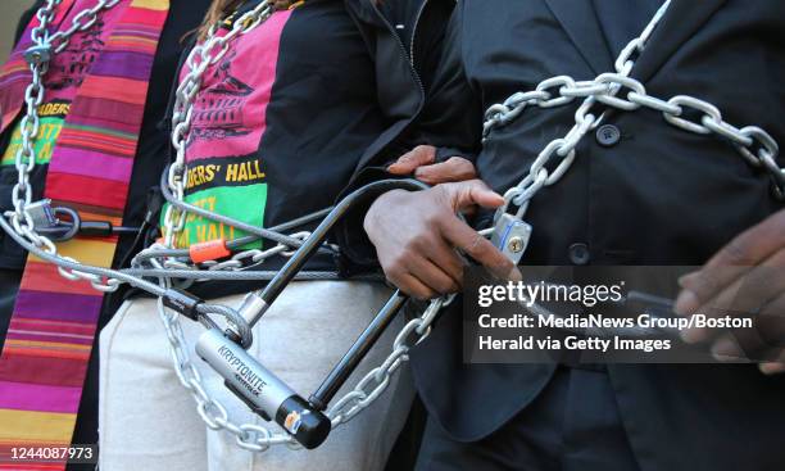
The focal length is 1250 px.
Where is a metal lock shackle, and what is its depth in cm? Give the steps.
Position in the image: (266, 380)
Edge pixels: (258, 413), (384, 180)
Apparent size = √((384 - 258)² + (413 - 180)²) = 265 px
Physical size ≈ 24.2 cm
Depth = focal length × physical size / apparent size = 1250 × 24.2 / 265 = 114.2 cm
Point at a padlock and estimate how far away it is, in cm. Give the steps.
Position in the image: (511, 236)
Edge pixels: (506, 213), (517, 263)
Apparent size = √((517 - 506)² + (263 - 213)²) = 51 px
Physical size ≈ 4.5 cm
Depth = focal length × physical size / apparent size = 1250 × 4.5 / 51 = 110.3 cm
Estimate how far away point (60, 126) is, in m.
1.66
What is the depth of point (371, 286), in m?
1.37
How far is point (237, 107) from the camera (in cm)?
140.8
